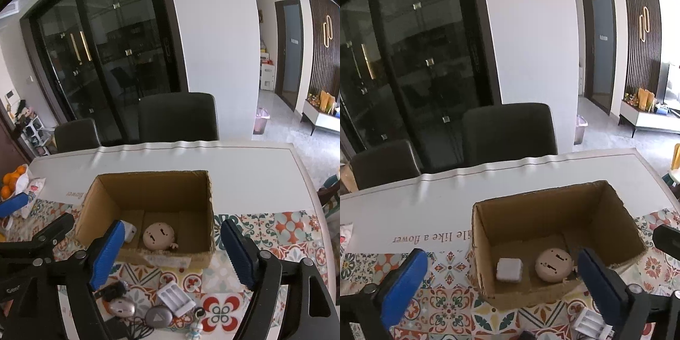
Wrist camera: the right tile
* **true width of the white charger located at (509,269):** 4.8 cm
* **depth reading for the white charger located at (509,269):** 32.2 cm
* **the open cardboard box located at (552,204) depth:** 30.8 cm
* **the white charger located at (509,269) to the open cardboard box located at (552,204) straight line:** 14.2 cm
